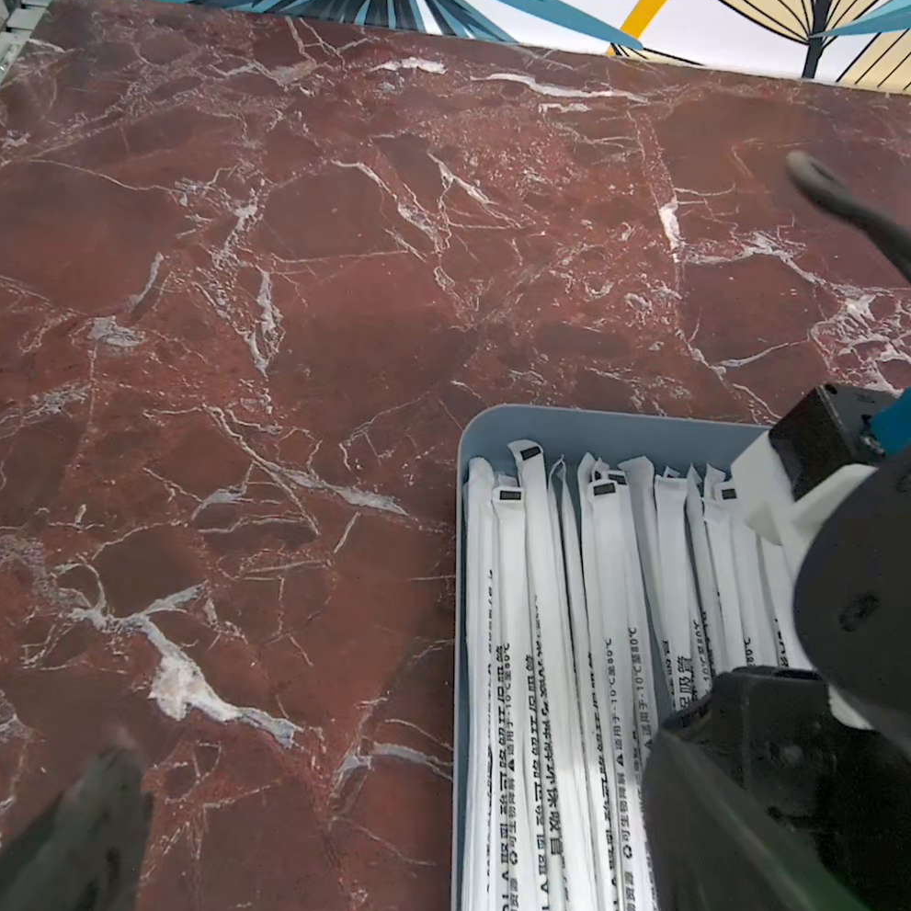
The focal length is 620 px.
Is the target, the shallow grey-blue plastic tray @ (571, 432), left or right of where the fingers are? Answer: right
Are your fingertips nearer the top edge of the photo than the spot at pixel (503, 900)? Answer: yes
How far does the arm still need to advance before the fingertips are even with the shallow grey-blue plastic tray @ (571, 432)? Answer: 19.7cm
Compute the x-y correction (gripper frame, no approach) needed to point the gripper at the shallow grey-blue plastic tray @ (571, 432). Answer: right 8.4cm, down 5.0cm
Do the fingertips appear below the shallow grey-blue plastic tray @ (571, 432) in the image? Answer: yes
